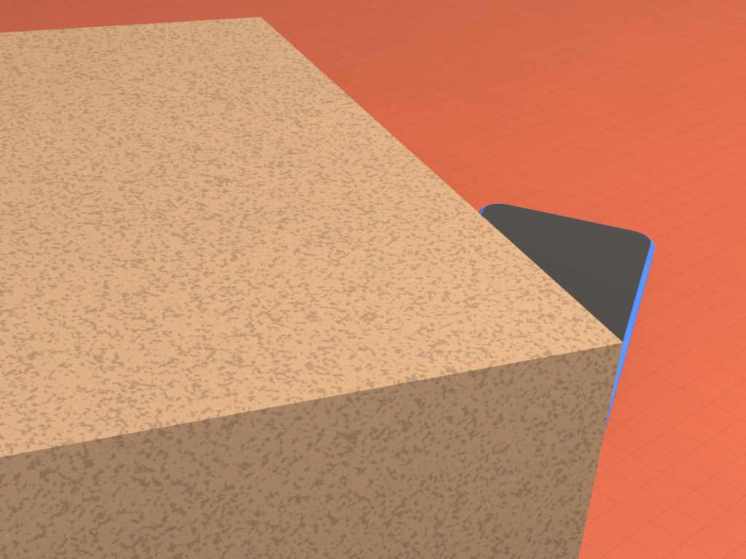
What depth would a depth sensor at the camera report for the spot at 212,223? Reply in plain English.
Answer:
Around 36.4 cm.
What's the camera's distance to the spot at 240,416? Reply in plain English.
Answer:
That's 29.2 cm.
What distance is the spot at 90,389 from the camera at? Reply in plain English.
Answer:
Maybe 29.3 cm.
Depth-wise, which is further back, the spot at 678,65 or the spot at 583,520? Reply in plain English.
Answer:
The spot at 678,65 is the more distant one.
Determine whether the spot at 744,158 is positioned farther from the camera than the spot at 296,73. (Y/N)
Answer:
Y.
